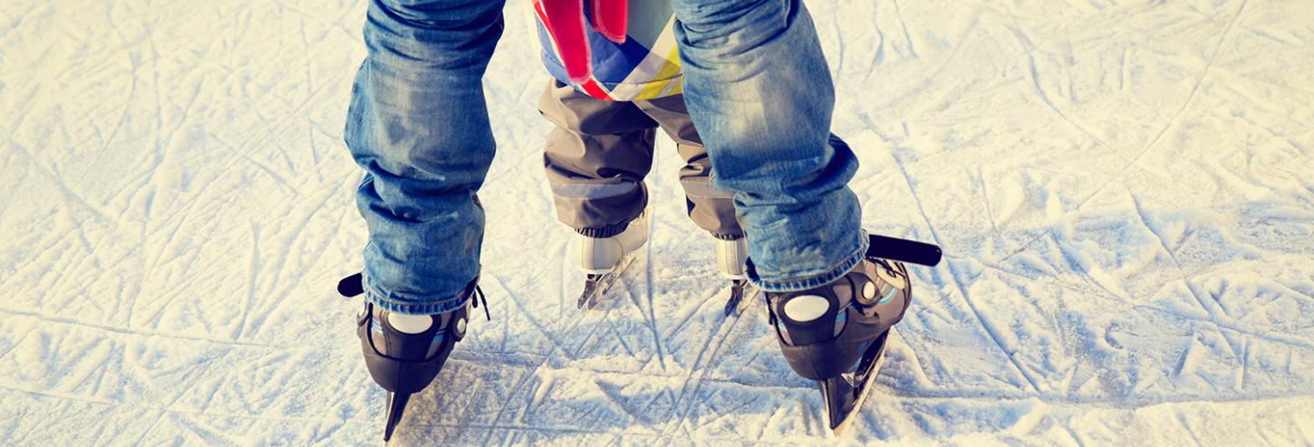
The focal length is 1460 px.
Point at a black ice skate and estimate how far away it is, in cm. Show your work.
Position in the image: (847, 325)
Opposite edges: (814, 377), (900, 242)
Apparent size = sqrt((900 - 814)^2 + (377 - 242)^2) = 160 px
True size ≈ 19.4 cm
Depth = focal length * true size / apparent size = 1460 * 19.4 / 160 = 177.0 cm
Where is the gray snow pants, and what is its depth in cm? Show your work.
Position in the image: (623, 161)
Opposite edges: (539, 109), (733, 206)
Apparent size = sqrt((733 - 539)^2 + (206 - 109)^2) = 217 px
True size ≈ 28.3 cm
Depth = focal length * true size / apparent size = 1460 * 28.3 / 217 = 190.4 cm
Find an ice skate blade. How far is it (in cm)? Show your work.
Position in the image: (860, 392)
Opposite edges: (831, 432), (893, 329)
Apparent size = sqrt((893 - 831)^2 + (432 - 329)^2) = 120 px
True size ≈ 15.1 cm
Depth = focal length * true size / apparent size = 1460 * 15.1 / 120 = 183.7 cm
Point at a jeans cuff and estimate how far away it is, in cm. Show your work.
Position in the image: (809, 280)
Opposite edges: (755, 286), (864, 256)
Apparent size = sqrt((864 - 755)^2 + (286 - 256)^2) = 113 px
True size ≈ 13.1 cm
Depth = focal length * true size / apparent size = 1460 * 13.1 / 113 = 169.3 cm
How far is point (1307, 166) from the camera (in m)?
2.173
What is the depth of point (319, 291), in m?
2.143
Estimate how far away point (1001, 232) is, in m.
2.121
